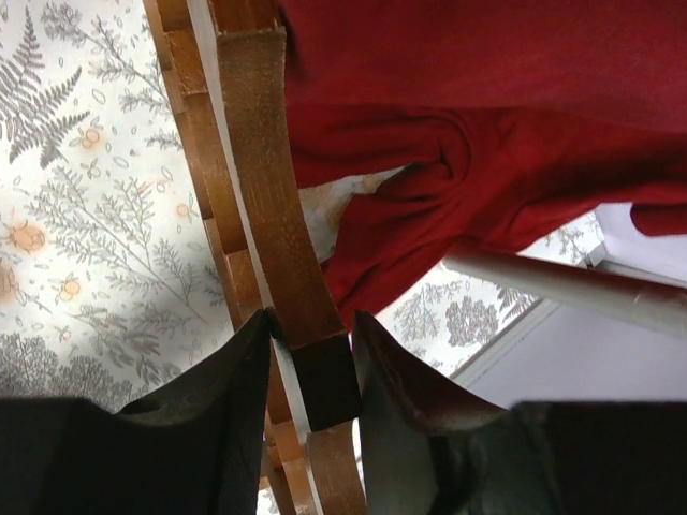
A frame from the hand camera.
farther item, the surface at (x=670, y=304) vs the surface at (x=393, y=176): surface at (x=393, y=176)
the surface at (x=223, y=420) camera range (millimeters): 63
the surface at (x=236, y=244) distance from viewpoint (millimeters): 220
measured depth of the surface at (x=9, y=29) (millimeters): 279
